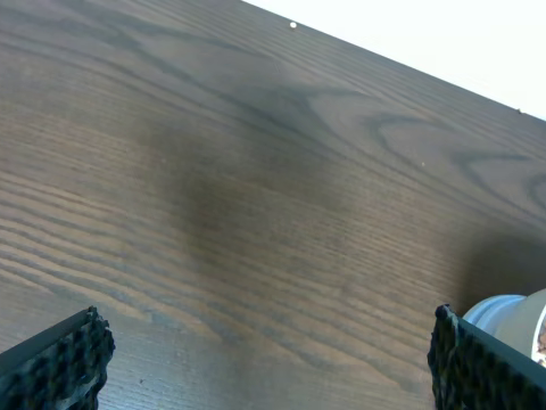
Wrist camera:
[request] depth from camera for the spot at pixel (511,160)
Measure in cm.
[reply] roughly 42.8 cm
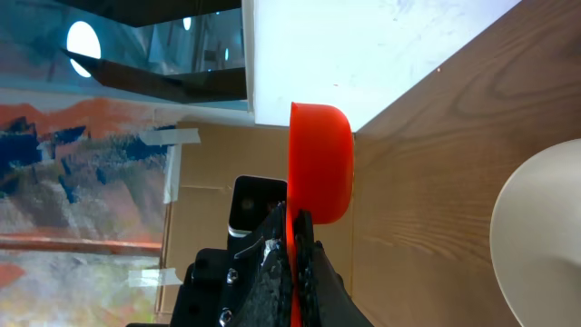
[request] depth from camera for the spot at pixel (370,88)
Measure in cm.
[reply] roughly 67.9 cm
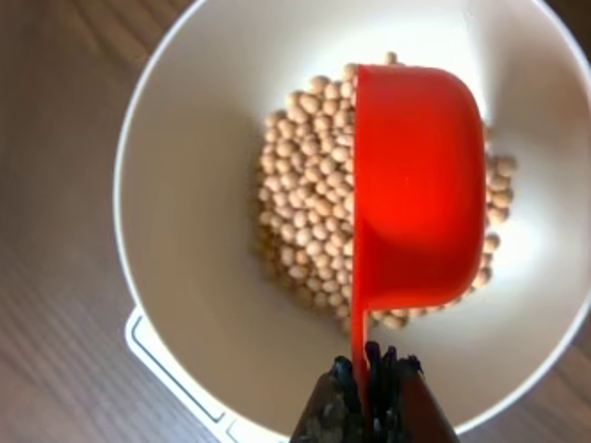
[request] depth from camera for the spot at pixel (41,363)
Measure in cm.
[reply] roughly 36.0 cm
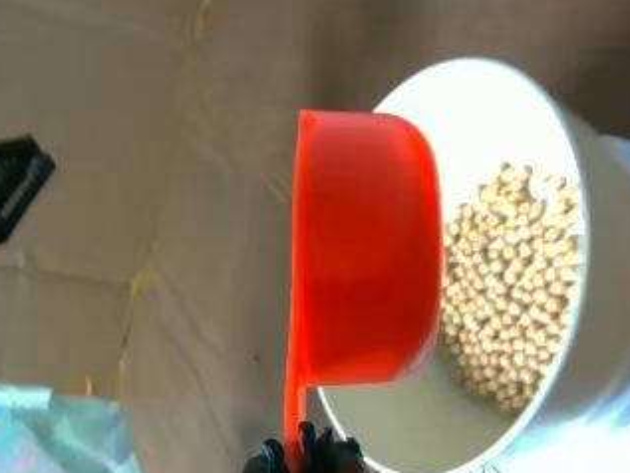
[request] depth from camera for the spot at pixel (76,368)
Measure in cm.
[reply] roughly 105.7 cm
